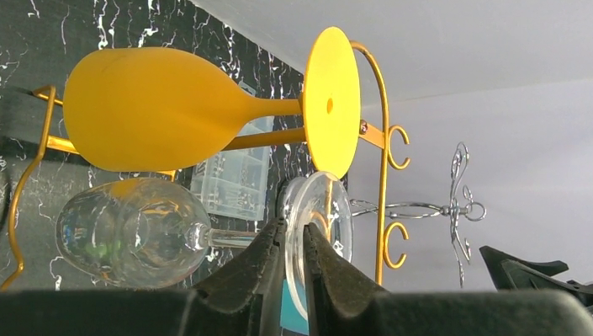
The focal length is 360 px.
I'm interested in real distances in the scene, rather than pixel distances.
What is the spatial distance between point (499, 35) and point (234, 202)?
556 mm

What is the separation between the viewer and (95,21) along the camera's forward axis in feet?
1.399

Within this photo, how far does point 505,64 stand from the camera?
2.509 feet

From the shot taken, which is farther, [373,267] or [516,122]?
[373,267]

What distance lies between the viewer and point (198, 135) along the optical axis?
20.8 centimetres

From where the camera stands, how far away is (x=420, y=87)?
91.1 cm

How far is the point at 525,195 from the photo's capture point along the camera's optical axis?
0.824 m

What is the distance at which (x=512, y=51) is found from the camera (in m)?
0.711

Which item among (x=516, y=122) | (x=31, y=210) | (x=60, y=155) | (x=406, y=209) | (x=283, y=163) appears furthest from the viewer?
(x=406, y=209)

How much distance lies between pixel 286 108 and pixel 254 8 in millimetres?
447

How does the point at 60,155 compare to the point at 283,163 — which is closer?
the point at 60,155

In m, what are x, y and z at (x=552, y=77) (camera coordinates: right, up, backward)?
(0.571, 0.203, -0.809)

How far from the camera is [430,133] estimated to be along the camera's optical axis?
3.161 feet

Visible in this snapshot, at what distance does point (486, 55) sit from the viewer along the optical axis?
0.731m

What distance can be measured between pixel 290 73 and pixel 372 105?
1.150 ft

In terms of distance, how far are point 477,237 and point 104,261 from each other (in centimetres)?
86.4

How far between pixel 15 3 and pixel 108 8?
102 millimetres

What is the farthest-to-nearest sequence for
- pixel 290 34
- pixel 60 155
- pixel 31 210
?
pixel 290 34 → pixel 60 155 → pixel 31 210

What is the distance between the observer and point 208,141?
0.212 metres

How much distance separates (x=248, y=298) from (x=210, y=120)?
15.2 centimetres

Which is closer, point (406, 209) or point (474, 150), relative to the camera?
point (474, 150)

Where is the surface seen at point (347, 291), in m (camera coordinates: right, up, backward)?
(0.011, -0.026, -0.075)

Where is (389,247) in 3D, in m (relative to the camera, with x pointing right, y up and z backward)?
(0.250, -0.214, -0.974)
